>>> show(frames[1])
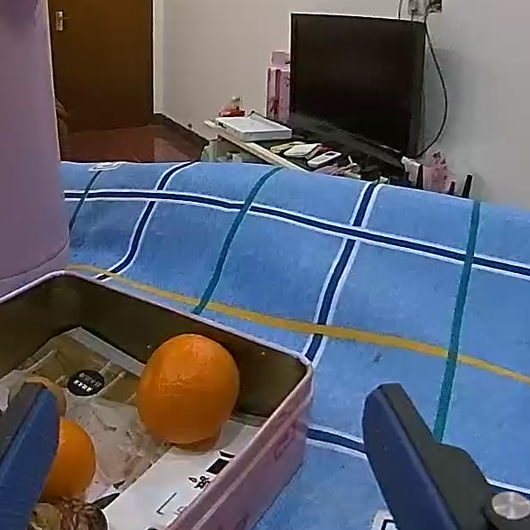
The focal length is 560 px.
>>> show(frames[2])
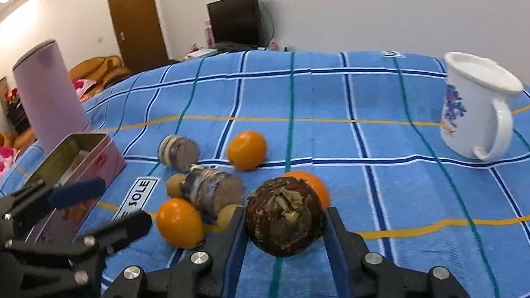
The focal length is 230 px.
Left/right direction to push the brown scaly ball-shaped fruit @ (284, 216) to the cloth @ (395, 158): right.
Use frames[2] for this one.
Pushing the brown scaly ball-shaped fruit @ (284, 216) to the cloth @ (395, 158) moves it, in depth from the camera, farther
